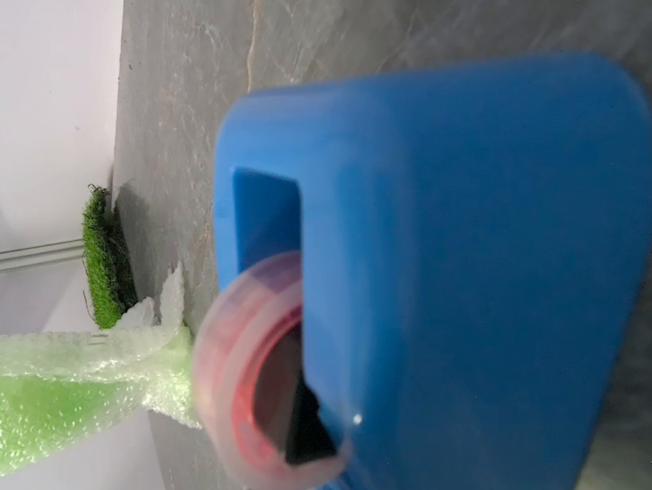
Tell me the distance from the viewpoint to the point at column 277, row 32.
approximately 14.3cm

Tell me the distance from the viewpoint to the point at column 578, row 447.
approximately 7.8cm

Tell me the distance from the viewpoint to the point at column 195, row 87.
approximately 21.6cm

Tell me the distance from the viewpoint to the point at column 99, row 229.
approximately 54.5cm

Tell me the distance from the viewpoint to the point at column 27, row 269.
approximately 75.0cm

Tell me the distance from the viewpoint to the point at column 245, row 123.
approximately 6.8cm

